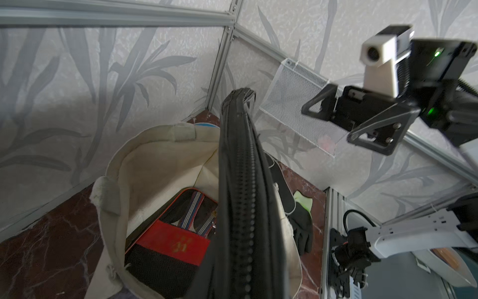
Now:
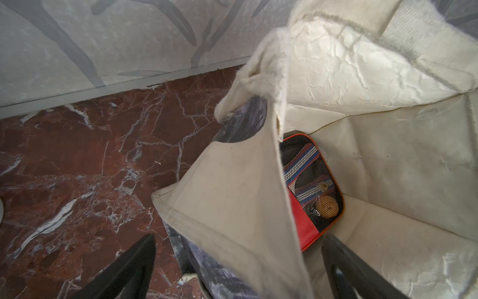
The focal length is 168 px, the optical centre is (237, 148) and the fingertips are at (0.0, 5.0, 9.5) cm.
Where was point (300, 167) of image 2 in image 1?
[192, 211]
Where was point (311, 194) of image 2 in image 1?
[208, 223]
